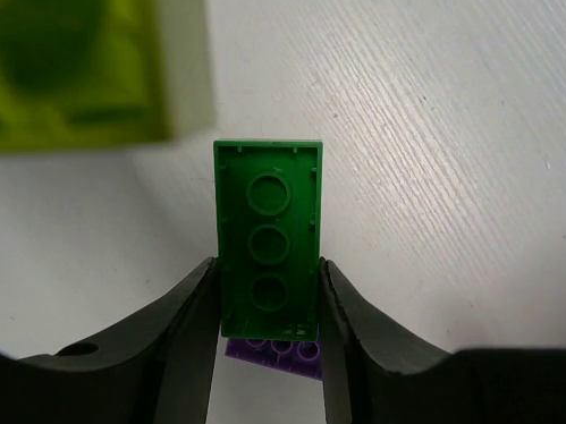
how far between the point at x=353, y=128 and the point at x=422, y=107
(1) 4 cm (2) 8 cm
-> 1
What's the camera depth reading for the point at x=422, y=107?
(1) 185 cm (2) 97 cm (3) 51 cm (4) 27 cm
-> 4
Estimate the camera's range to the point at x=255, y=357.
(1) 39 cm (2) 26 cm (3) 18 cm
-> 2
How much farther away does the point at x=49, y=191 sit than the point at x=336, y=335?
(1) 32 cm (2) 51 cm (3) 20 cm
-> 3
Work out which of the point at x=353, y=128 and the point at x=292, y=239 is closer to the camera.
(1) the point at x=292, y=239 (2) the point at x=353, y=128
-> 1
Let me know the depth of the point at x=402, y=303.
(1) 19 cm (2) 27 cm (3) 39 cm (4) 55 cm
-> 2
